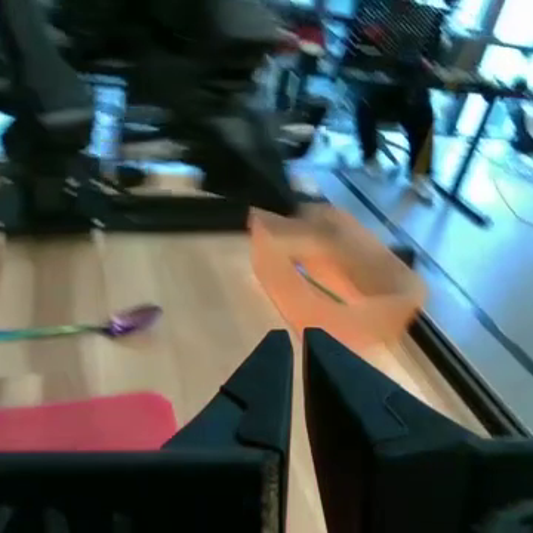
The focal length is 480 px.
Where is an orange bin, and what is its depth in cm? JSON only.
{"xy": [366, 313], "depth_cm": 43.2}
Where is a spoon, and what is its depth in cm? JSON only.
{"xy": [135, 319], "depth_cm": 44.2}
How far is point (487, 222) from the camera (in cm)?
308.9
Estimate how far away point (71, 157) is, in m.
0.532
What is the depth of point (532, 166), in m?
4.137
